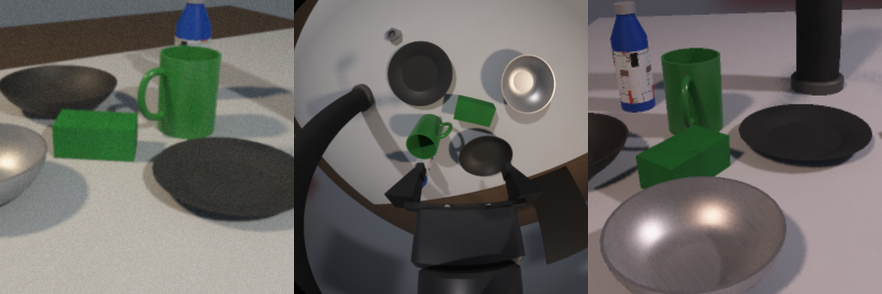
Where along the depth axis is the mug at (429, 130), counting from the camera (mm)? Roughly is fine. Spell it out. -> Two hundred ninety-nine millimetres.
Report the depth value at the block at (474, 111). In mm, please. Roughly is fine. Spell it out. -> Two hundred ninety-two millimetres.
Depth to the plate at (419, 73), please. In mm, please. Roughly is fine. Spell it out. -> Two hundred eighty-eight millimetres.
